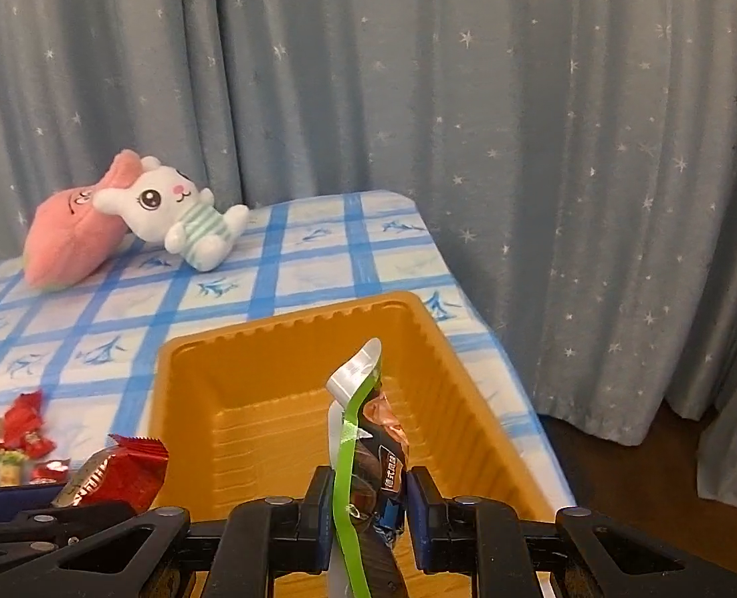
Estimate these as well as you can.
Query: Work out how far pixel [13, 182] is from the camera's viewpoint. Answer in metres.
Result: Close to 0.744 metres.
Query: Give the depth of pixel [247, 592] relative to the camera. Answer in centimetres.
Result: That's 5.9 centimetres.
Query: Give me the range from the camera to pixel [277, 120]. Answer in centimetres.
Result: Roughly 76.5 centimetres from the viewpoint.
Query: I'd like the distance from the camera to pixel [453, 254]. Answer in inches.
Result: It's roughly 37.2 inches from the lens.
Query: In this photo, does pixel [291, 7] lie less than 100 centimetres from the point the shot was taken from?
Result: Yes.
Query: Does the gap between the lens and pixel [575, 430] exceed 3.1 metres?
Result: No.
